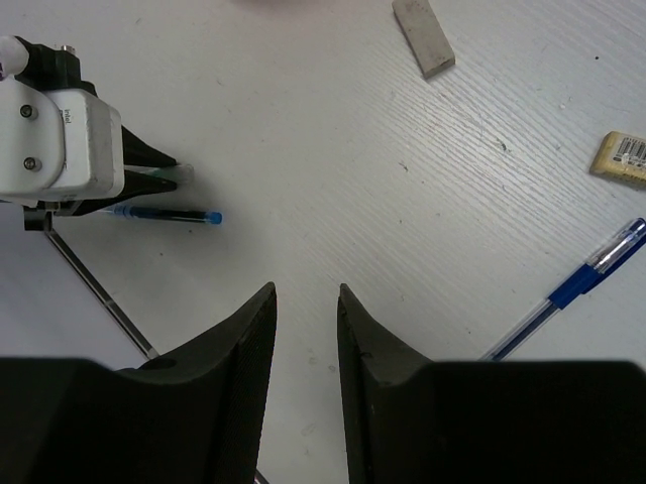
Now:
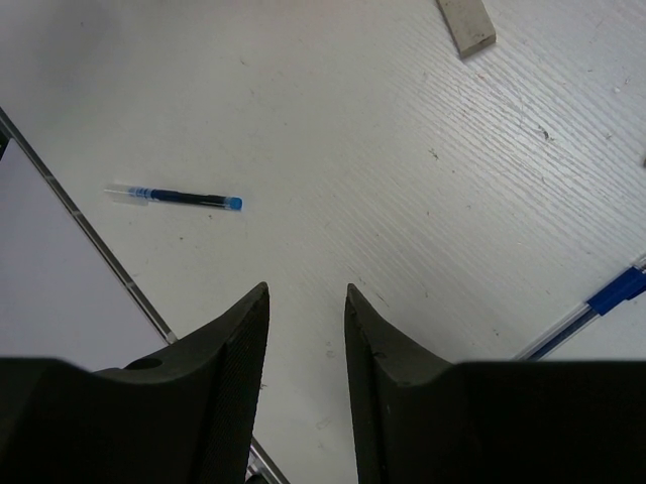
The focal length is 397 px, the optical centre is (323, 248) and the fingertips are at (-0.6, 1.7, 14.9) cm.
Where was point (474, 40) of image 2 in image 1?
[436, 62]
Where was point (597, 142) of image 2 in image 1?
[548, 153]
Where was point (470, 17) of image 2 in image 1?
[432, 42]
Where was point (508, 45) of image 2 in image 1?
[466, 67]
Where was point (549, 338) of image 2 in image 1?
[516, 333]
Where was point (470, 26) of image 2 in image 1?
[432, 50]
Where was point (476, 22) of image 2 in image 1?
[437, 46]
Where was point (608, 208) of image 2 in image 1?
[561, 211]
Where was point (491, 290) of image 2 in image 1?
[461, 291]
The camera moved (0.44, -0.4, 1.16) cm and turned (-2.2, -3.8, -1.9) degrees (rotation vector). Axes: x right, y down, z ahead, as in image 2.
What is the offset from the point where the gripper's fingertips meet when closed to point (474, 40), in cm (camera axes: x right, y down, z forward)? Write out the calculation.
Same point in image 1: (436, 62)
Lens distortion: small
Corrected for the turn = (436, 62) rotated by (2.2, 3.8, 1.9) degrees = (474, 43)
Parallax in y = 43 − 40 = 3 px, too small to triangulate
Depth by eye ≈ 22.5 cm
Right of the camera ≈ 8.7 cm
Down from the camera ≈ -11.9 cm
Offset = (right, down, depth) − fingertips = (8.7, -11.9, 22.5) − (-0.6, 1.7, 14.9) = (9.3, -13.6, 7.6) cm
Between the fingers? no
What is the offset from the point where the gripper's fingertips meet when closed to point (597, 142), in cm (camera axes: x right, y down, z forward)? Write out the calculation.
Same point in image 1: (548, 153)
Lens distortion: small
Corrected for the turn = (548, 153) rotated by (2.2, 3.8, 1.9) degrees = (590, 141)
Parallax in x = 590 − 597 = -7 px, too small to triangulate
Depth by eye ≈ 21.2 cm
Right of the camera ≈ 14.9 cm
Down from the camera ≈ -5.7 cm
Offset = (right, down, depth) − fingertips = (14.9, -5.7, 21.2) − (-0.6, 1.7, 14.9) = (15.5, -7.4, 6.3) cm
Between the fingers? no
